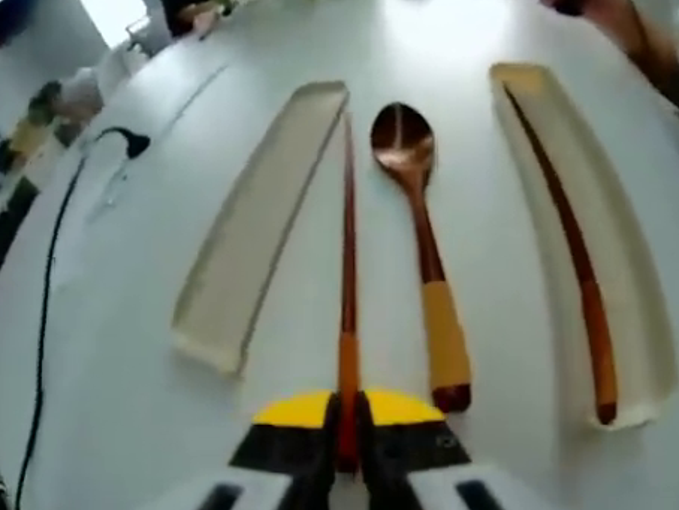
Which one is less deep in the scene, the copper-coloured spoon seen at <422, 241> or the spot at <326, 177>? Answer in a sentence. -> From the camera's viewpoint, the closer of the copper-coloured spoon seen at <422, 241> and the spot at <326, 177> is the copper-coloured spoon seen at <422, 241>.
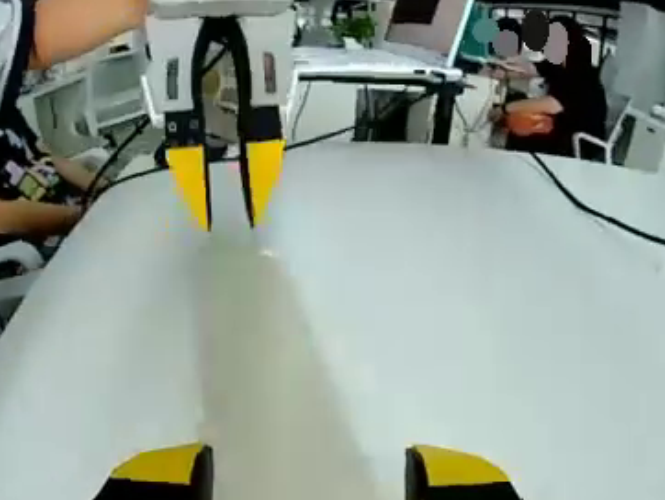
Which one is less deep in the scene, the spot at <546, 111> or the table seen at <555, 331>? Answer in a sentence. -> From the camera's viewpoint, the closer of the spot at <546, 111> and the table seen at <555, 331> is the table seen at <555, 331>.
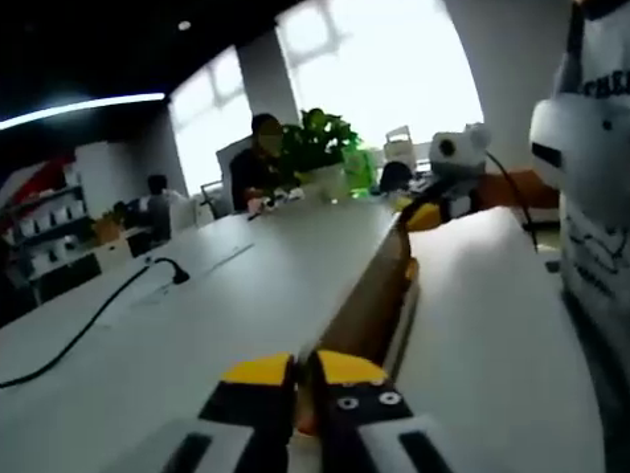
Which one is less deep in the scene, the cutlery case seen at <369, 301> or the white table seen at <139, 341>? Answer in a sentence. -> From the camera's viewpoint, the closer of the cutlery case seen at <369, 301> and the white table seen at <139, 341> is the cutlery case.
